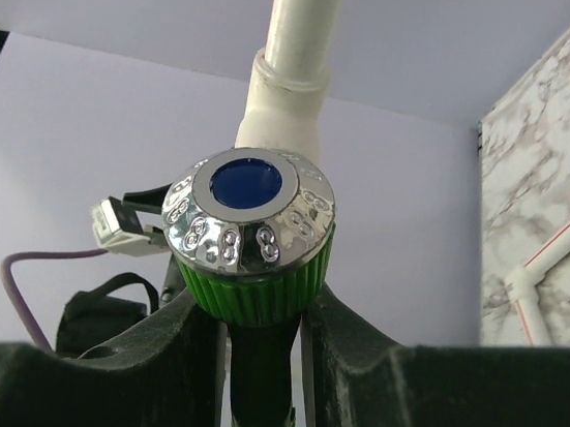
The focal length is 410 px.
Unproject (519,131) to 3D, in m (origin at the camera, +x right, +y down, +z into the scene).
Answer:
(0.374, -0.130, 0.648)

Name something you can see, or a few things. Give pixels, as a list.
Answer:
- bright green water faucet [257,284]

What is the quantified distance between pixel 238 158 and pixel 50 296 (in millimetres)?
627

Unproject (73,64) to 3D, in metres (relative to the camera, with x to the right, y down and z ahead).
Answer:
(-0.396, -0.280, 0.756)

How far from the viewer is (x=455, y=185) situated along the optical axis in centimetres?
78.2

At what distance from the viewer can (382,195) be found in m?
0.751

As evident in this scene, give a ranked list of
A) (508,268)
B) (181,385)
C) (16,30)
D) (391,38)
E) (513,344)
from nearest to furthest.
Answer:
(181,385), (513,344), (508,268), (391,38), (16,30)

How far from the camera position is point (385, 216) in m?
0.737

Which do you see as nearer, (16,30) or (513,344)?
(513,344)

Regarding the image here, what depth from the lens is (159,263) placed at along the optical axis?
0.645 metres

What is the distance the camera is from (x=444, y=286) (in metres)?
0.702

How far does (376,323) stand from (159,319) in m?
0.619

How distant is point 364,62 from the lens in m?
0.719

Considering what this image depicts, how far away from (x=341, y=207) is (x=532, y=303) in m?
0.331

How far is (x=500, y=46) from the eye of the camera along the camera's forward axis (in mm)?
643

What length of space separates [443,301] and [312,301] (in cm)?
65.9

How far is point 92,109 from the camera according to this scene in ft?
2.391

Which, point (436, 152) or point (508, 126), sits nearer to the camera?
point (508, 126)
